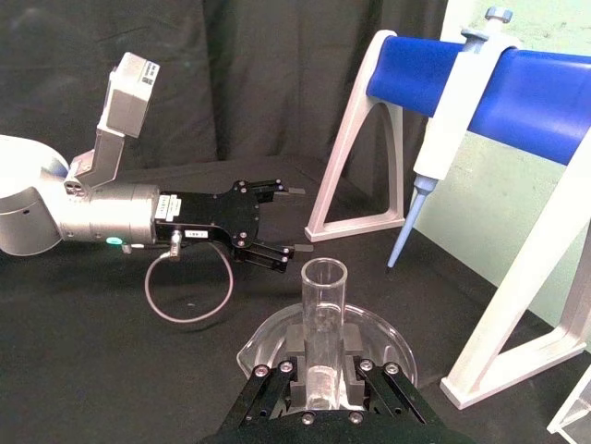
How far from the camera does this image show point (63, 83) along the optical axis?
605 millimetres

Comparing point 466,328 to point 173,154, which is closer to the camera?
point 466,328

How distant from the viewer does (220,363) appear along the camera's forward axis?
1.104 feet

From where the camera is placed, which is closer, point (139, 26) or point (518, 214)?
point (139, 26)

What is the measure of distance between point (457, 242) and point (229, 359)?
705 millimetres

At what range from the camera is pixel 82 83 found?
615 mm

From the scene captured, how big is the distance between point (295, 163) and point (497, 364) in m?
0.561

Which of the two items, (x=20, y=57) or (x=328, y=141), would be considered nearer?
(x=20, y=57)

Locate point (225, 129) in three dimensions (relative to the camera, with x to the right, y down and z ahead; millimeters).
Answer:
(-144, -196, 760)

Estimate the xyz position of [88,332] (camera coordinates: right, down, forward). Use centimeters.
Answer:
(-20.5, 10.9, 35.7)

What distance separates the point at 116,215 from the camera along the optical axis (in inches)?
12.55

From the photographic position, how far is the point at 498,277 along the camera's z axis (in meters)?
0.787

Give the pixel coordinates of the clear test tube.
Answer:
[322,314]

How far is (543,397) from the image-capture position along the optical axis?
0.322m

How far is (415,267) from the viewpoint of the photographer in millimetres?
489

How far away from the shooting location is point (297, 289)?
43.5cm

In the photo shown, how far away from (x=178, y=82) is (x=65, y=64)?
7.11 inches

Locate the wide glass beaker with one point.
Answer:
[374,337]

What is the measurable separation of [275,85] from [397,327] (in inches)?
21.83
